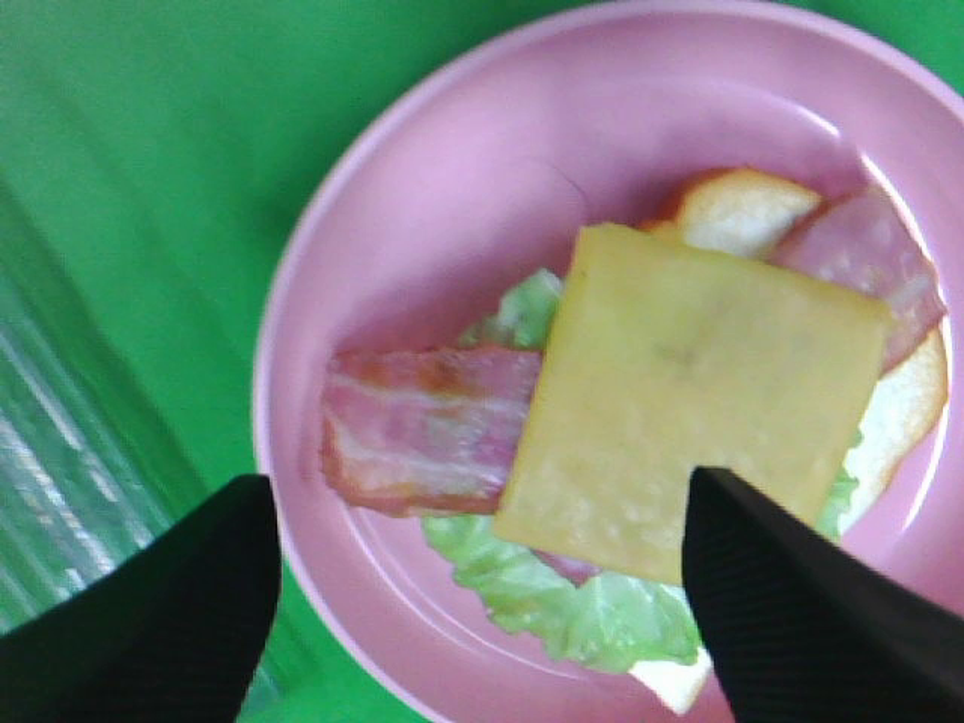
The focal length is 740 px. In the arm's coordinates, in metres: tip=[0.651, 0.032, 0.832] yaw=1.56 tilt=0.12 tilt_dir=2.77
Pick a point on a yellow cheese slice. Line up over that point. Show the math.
Yellow cheese slice: pixel (690, 357)
Spot straight below the gripper: (462, 382)
Error right in the picture ≈ 0.055 m
Error up in the picture ≈ 0.010 m
Picture right, in the arm's axes = (cos(yaw), sin(yaw)) = (cos(1.56), sin(1.56)) = (0.011, 1.000)
Picture up, in the arm's axes = (-sin(yaw), cos(yaw)) = (-1.000, 0.011)
Move = error right × picture right + error up × picture up = 0.055 × (0.011, 1.000) + 0.010 × (-1.000, 0.011) = (-0.009, 0.055) m
New position = tip + move = (0.651, 0.032) + (-0.009, 0.055) = (0.642, 0.087) m
Distance to move = √((-0.009)² + 0.055²) = 0.056 m
Already lined up (within 0.02 m)? 0.056 ≥ 0.02, so no
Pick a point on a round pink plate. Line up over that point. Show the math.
Round pink plate: pixel (564, 127)
Spot straight below the gripper: (462, 382)
Error right in the picture ≈ 0.026 m
Error up in the picture ≈ 0.064 m
Picture right, in the arm's axes = (cos(yaw), sin(yaw)) = (cos(1.56), sin(1.56)) = (0.011, 1.000)
Picture up, in the arm's axes = (-sin(yaw), cos(yaw)) = (-1.000, 0.011)
Move = error right × picture right + error up × picture up = 0.026 × (0.011, 1.000) + 0.064 × (-1.000, 0.011) = (-0.064, 0.027) m
New position = tip + move = (0.651, 0.032) + (-0.064, 0.027) = (0.587, 0.059) m
Distance to move = √((-0.064)² + 0.027²) = 0.069 m
Already lined up (within 0.02 m)? 0.069 ≥ 0.02, so no
